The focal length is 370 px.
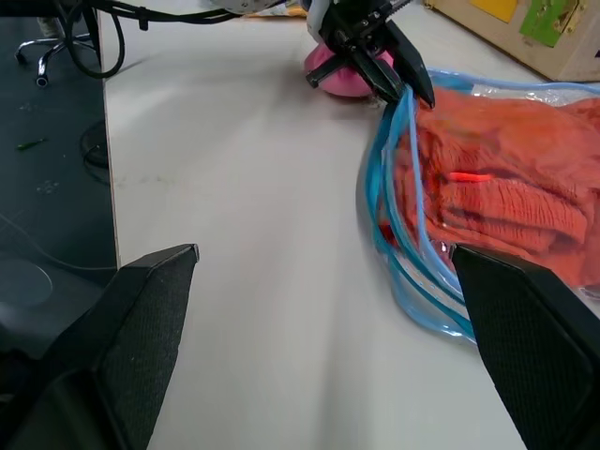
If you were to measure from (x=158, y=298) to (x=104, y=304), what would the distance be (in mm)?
12

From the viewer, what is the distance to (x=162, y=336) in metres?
0.08

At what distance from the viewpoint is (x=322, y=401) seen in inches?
6.39

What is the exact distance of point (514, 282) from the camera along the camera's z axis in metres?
0.07

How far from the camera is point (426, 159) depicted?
0.25 metres

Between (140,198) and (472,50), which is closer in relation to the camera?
(140,198)

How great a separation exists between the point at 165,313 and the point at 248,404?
0.10 m

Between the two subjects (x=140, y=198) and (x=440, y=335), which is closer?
(x=440, y=335)

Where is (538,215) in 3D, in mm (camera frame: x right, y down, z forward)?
(140, -5, 209)

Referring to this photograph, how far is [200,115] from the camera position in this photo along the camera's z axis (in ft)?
1.03

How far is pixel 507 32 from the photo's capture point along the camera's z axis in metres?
0.44

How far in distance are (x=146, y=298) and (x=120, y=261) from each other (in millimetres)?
157

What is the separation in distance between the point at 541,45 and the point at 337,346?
42.4cm

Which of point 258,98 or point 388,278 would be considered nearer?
point 388,278

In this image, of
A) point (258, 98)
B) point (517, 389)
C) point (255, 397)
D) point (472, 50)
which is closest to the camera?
point (517, 389)

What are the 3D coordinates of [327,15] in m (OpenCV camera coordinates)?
(0.025, -0.157, 0.276)

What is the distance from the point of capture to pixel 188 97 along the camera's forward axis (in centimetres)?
33.2

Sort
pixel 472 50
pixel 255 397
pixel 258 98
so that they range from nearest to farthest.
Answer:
1. pixel 255 397
2. pixel 258 98
3. pixel 472 50

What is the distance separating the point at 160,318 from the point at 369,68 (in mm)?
263

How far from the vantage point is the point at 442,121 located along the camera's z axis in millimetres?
276

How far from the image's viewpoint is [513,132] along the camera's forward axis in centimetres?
26.5

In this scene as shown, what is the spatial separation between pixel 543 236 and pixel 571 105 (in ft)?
0.62

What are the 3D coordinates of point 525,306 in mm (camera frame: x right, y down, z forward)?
(44, 16, 70)
